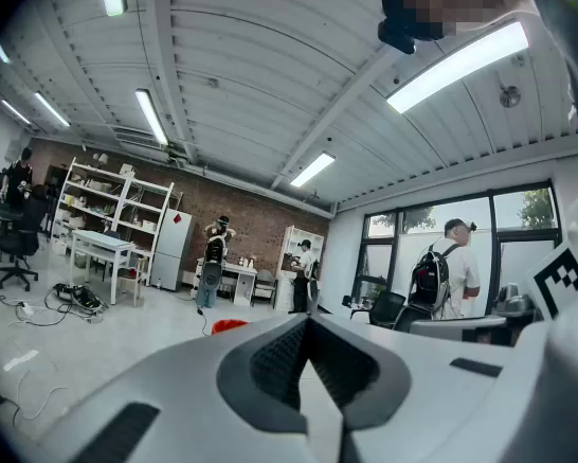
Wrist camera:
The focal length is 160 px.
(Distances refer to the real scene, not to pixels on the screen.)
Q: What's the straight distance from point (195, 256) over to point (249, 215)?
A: 1.48 m
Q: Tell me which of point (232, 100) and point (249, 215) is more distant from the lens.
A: point (249, 215)
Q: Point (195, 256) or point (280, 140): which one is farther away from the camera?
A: point (195, 256)
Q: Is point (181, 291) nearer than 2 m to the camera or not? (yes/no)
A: no
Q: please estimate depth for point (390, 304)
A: 1.72 m
